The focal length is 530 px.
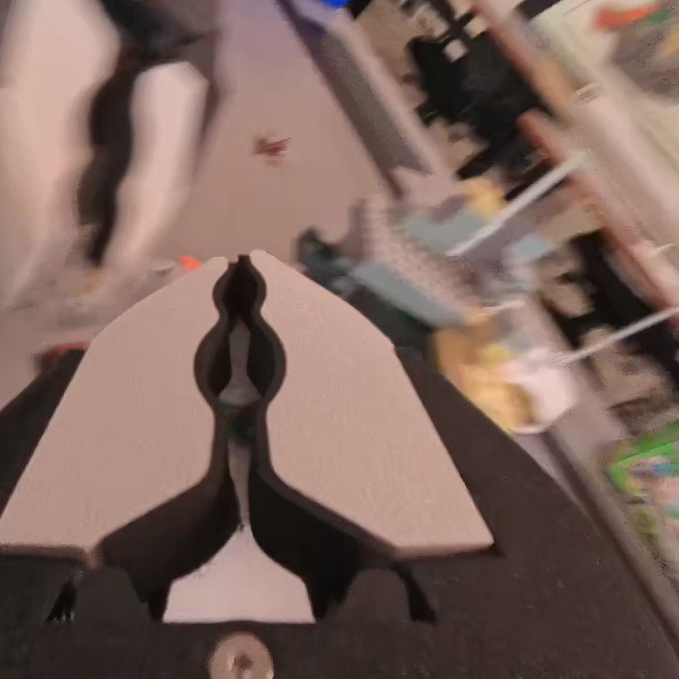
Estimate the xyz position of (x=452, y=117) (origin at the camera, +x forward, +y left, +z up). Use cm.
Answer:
(230.5, -45.5, 95.8)

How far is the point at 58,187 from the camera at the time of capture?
0.422ft

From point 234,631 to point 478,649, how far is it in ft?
0.078

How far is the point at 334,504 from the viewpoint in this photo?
7.1 centimetres

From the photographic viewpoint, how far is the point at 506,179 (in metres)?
2.448

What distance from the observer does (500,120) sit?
1859 millimetres

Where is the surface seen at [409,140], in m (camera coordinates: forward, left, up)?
(0.641, -0.077, 0.243)

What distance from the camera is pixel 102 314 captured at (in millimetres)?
227

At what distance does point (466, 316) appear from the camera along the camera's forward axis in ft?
0.833

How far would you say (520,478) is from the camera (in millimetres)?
80

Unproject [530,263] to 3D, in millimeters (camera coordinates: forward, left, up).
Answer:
(268, -86, 38)

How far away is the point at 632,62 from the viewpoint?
437 mm

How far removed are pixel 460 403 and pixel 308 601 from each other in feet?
0.598

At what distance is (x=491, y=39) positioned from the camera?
1820 mm
